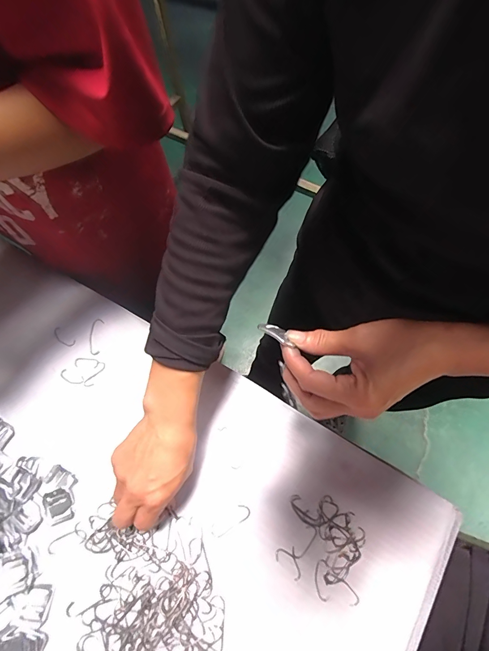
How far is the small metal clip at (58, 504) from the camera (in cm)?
37.0
